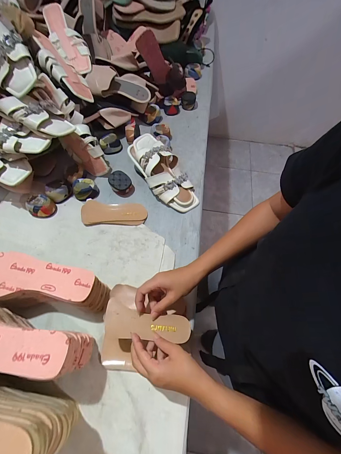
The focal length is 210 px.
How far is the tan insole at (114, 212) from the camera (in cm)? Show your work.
Edges: (80, 212), (147, 212)
Real size ~ 17.1 cm
Apparent size = 147 - 80 = 67 px
Depth = focal length * real size / apparent size = 210 * 17.1 / 67 = 53.6 cm
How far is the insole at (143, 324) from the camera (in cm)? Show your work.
Edges: (105, 315), (190, 337)
Real size ~ 15.8 cm
Apparent size = sqrt((190 - 105)**2 + (337 - 315)**2) = 88 px
Depth = focal length * real size / apparent size = 210 * 15.8 / 88 = 37.7 cm
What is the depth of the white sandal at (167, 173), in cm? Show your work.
Edges: (139, 136), (189, 210)
Real size ~ 24.0 cm
Apparent size = sqrt((189 - 139)**2 + (210 - 136)**2) = 89 px
Depth = focal length * real size / apparent size = 210 * 24.0 / 89 = 56.6 cm
